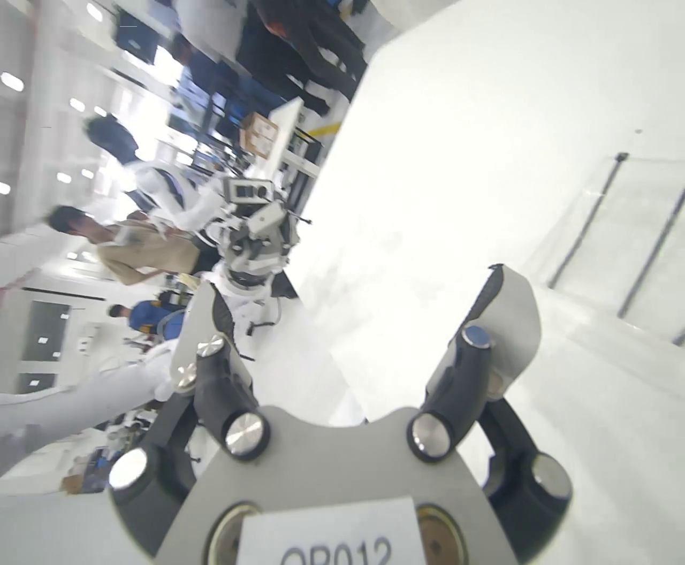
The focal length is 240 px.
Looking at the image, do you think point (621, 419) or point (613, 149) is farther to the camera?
point (613, 149)

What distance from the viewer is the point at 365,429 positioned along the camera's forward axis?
0.067 m

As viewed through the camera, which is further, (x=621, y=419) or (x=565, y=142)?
(x=565, y=142)

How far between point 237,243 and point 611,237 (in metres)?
0.330

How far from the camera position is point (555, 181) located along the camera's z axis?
20.8 cm

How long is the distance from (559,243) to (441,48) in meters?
0.353

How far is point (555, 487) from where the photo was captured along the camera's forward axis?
0.215 feet

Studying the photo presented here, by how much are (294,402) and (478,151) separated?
2004 millimetres

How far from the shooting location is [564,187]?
0.202m

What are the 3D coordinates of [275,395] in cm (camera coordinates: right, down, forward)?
(-73.6, 112.8, 204.3)

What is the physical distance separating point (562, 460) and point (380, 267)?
268 millimetres

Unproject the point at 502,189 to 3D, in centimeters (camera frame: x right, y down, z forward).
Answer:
(14.6, -7.8, 24.4)

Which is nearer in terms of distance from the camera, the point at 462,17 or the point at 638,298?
the point at 638,298

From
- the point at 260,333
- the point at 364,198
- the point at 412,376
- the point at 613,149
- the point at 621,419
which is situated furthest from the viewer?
the point at 260,333

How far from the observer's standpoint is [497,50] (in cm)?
28.2

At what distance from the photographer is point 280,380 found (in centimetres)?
202.3

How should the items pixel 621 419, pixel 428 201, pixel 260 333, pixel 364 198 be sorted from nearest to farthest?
pixel 621 419 → pixel 428 201 → pixel 364 198 → pixel 260 333

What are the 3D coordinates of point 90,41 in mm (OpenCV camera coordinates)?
(-3443, -2848, 2978)

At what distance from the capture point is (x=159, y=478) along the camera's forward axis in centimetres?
6.3

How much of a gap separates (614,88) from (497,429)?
27.3cm

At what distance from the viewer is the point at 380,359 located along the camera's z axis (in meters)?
0.318

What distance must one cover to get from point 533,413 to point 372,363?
0.614 ft

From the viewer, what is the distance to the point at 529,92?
0.796 ft
